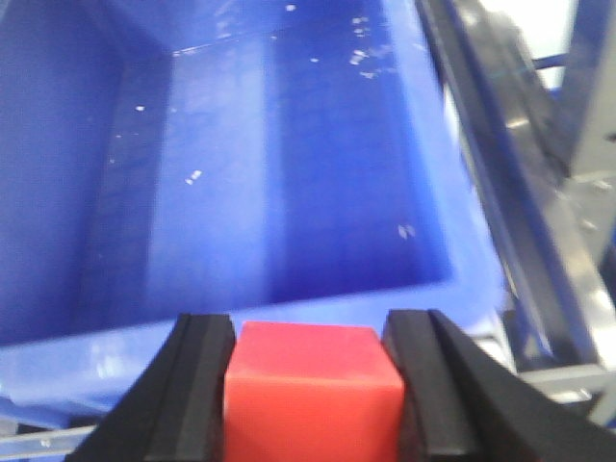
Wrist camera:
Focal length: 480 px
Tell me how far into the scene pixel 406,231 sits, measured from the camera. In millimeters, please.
Roughly 415 millimeters.
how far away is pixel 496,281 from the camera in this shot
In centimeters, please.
Roughly 20.7 centimeters.
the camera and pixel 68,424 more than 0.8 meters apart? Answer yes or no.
No.
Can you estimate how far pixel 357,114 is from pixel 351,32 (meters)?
Roughly 0.137 meters.
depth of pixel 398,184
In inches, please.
Roughly 17.4 inches.
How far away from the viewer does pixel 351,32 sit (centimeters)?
Roughly 57.8 centimeters.
